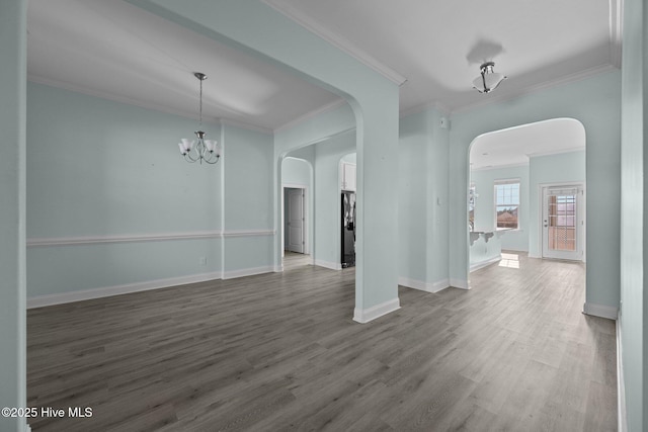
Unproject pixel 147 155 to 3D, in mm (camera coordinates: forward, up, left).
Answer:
(4273, 972, 2828)

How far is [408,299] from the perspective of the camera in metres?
3.75

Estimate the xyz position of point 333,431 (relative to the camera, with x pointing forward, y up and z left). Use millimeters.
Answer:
(1495, -1208, -54)

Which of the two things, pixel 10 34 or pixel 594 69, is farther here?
pixel 594 69

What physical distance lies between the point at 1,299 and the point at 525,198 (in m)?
10.8

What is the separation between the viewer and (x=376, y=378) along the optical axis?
6.45ft

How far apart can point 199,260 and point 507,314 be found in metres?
4.74

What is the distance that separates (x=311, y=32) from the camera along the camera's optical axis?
2475mm

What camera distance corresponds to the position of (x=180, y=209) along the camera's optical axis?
15.1ft

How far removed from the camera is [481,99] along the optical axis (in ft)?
13.2

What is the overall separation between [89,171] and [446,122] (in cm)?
543

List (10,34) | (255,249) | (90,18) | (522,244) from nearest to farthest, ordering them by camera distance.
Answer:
1. (10,34)
2. (90,18)
3. (255,249)
4. (522,244)

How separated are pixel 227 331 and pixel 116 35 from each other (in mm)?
3110

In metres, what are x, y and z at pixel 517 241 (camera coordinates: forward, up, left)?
(8.70, -0.83, -6.32)

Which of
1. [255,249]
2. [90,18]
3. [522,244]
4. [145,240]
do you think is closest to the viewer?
[90,18]

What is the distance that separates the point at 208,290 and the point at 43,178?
2.58 metres

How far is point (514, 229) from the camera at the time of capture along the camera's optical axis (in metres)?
8.70

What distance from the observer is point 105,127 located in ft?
12.9

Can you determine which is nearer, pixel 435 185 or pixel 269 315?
pixel 269 315

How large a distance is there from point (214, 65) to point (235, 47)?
50.2 inches

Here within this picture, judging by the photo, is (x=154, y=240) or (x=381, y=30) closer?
(x=381, y=30)

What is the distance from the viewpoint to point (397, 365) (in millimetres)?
2137

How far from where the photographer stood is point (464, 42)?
2.71 m
